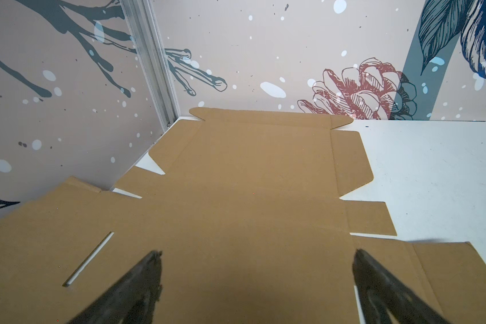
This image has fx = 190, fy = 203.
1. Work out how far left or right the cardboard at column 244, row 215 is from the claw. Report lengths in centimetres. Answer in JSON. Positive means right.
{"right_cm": -1.4}
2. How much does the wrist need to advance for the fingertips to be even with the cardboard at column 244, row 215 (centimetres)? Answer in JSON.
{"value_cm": 12.2}
